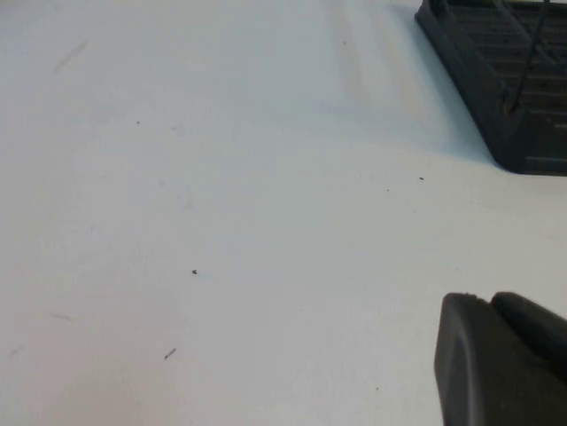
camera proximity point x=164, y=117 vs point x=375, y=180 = point x=375, y=180
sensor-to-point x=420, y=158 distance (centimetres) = 37.4
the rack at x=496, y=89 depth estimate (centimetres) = 39.3
